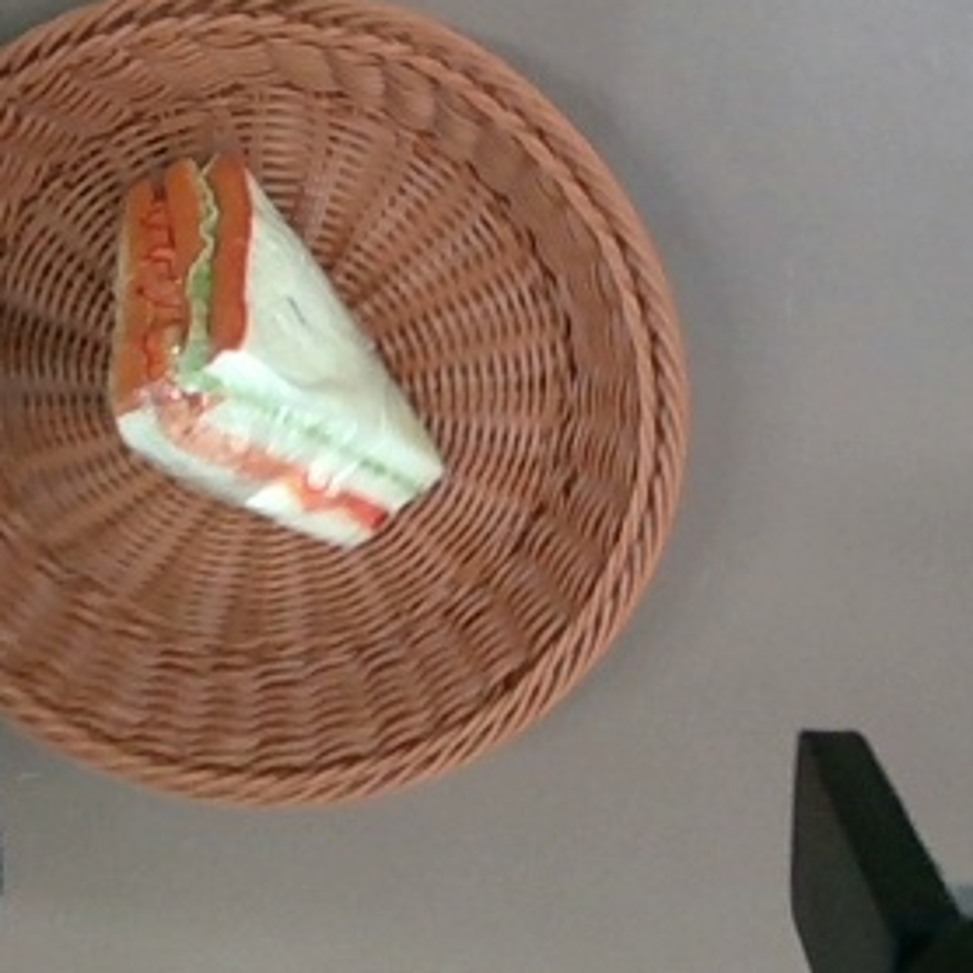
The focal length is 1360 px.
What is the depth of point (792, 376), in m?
0.521
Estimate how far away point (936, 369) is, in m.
0.522
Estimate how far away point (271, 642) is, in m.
0.527
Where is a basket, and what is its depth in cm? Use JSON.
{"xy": [533, 607], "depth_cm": 50.4}
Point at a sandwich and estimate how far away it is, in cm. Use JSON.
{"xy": [253, 365], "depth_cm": 38.2}
